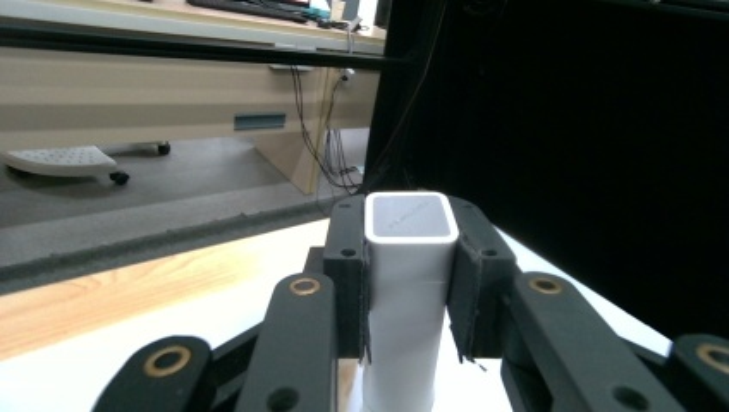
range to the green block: Not in view.
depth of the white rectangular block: 9.1 centimetres.
